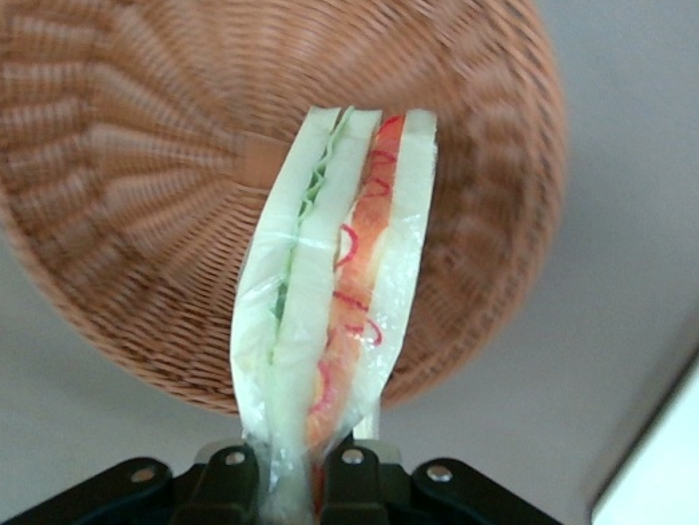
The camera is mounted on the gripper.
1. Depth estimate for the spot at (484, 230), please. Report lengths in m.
Estimated at 0.267 metres.
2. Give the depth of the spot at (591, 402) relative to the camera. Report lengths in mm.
Roughly 339 millimetres from the viewpoint.
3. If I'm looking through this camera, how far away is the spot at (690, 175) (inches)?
10.8 inches or so.
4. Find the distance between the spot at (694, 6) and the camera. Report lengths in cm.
Approximately 24.5 centimetres.
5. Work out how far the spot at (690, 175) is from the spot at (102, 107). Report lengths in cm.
32.6 centimetres
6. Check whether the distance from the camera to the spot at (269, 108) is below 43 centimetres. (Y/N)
Y
